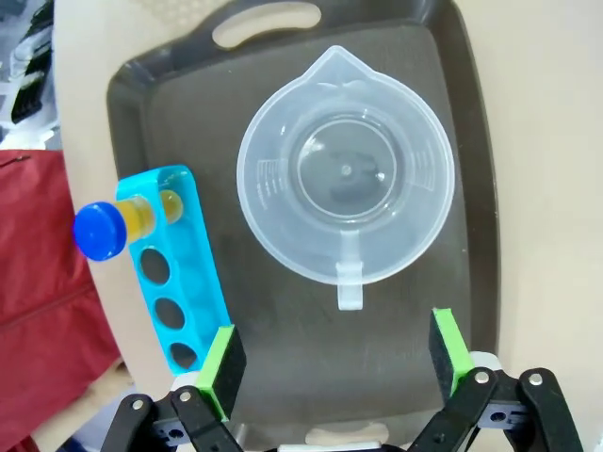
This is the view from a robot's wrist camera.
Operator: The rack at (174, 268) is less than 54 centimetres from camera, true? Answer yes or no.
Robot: yes
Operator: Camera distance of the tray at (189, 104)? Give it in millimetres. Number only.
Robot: 258
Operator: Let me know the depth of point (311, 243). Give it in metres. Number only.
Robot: 0.179
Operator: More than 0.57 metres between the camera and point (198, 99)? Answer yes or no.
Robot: no
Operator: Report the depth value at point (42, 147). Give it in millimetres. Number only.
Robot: 1218
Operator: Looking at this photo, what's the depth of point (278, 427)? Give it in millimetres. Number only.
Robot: 319
